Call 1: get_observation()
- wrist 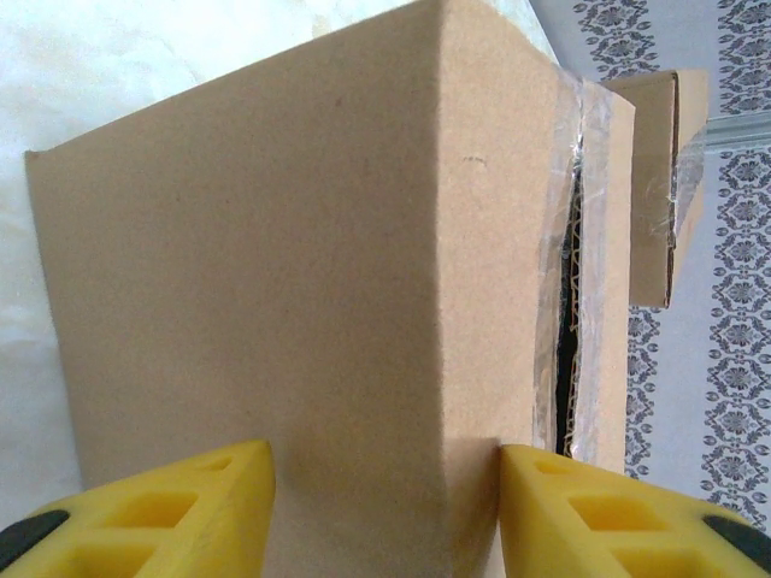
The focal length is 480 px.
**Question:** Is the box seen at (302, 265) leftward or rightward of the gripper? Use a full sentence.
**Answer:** For alignment with the box seen at (302, 265), the direction of travel is left.

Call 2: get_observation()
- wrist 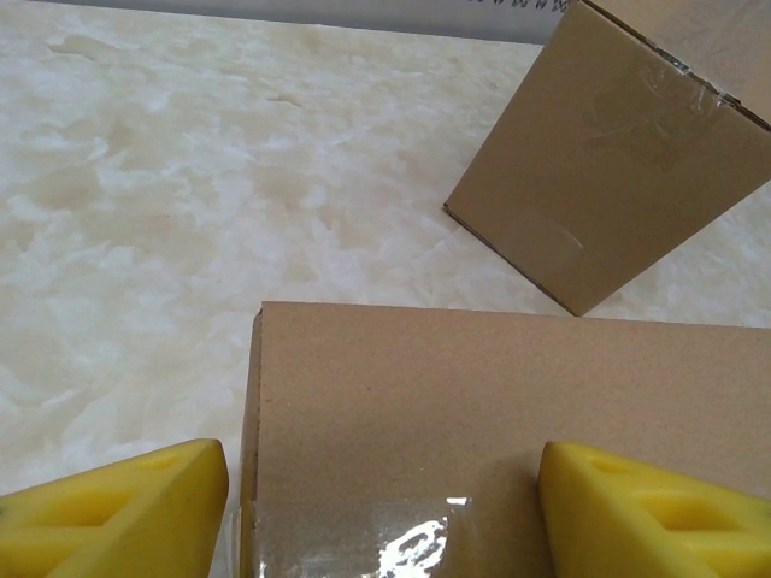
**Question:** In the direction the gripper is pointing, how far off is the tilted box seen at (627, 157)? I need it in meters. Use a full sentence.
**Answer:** The forward distance from the fingertips along the tool axis to the tilted box seen at (627, 157) is 0.198 m.

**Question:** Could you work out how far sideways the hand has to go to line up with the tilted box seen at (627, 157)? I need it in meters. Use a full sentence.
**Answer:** The lateral move that lines the hand up with the tilted box seen at (627, 157) is 0.135 m right.

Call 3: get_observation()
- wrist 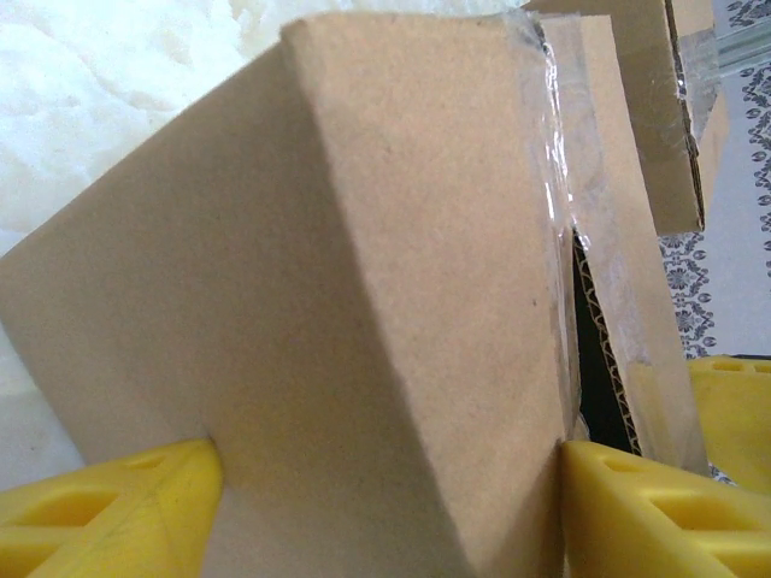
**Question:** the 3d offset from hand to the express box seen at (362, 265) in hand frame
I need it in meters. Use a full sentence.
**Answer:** The gripper-frame move from the fingertips to the express box seen at (362, 265) is 0.003 m left, 0.050 m up and 0.016 m back.

